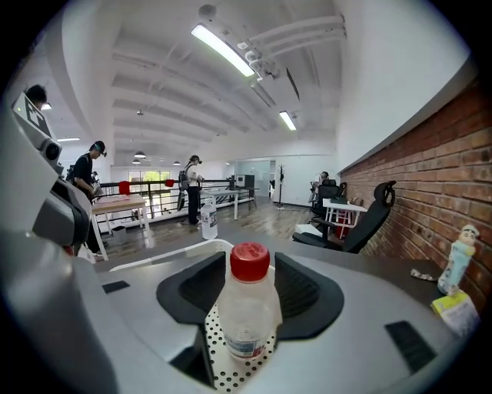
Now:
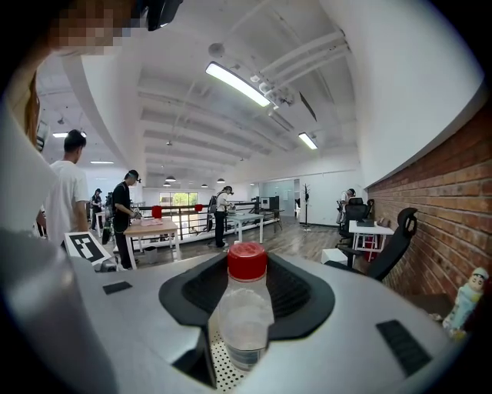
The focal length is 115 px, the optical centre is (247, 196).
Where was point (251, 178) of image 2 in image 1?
[227, 156]
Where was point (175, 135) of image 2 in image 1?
[148, 105]
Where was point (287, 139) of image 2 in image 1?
[267, 117]
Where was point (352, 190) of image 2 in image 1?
[326, 173]
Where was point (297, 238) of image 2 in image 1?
[271, 216]
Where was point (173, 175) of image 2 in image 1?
[143, 151]
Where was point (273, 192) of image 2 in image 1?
[248, 171]
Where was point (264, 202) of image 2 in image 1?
[240, 179]
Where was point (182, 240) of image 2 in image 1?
[153, 219]
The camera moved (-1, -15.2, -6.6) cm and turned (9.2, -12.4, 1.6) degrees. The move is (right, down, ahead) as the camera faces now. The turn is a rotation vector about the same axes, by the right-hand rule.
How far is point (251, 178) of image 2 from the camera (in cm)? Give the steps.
In image 1: (227, 156)
Lens distortion: small
Corrected for the turn = (227, 156) rotated by (-9.2, 12.4, -1.6) degrees = (252, 176)
Shift in y = 176 − 178 = -2 px, too small to triangulate
Depth ≈ 630.7 cm
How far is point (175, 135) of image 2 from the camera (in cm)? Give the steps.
In image 1: (148, 105)
Lens distortion: too large to triangulate
Depth ≈ 378.5 cm
